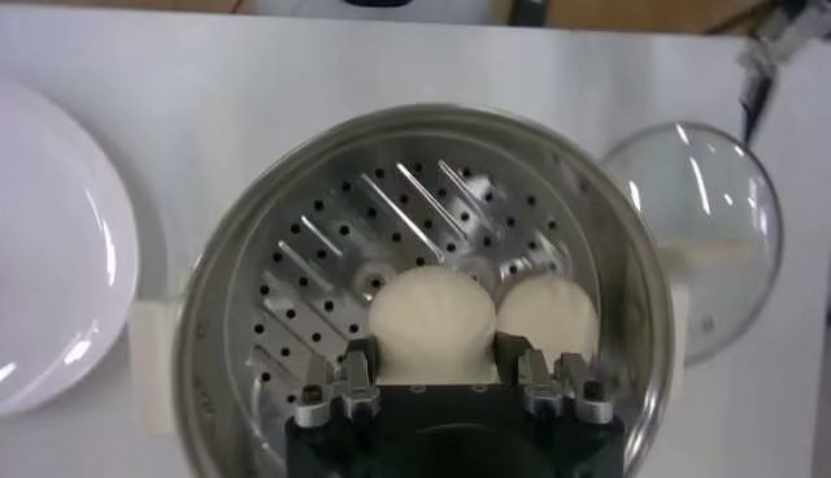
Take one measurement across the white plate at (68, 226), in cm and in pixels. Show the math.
Real size ≈ 24.8 cm
Edge pixels: (68, 117), (68, 387)
Size in the image = 387 − 117 = 270 px
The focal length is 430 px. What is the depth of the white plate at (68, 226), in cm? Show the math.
Distance from the camera = focal length × real size ÷ size in the image = 430 × 24.8 ÷ 270 = 39.5 cm
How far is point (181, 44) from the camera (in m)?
0.403
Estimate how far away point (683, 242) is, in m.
0.490
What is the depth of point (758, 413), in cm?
55.3
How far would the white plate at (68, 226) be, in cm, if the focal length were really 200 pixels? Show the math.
Distance from the camera = focal length × real size ÷ size in the image = 200 × 24.8 ÷ 270 = 18.4 cm
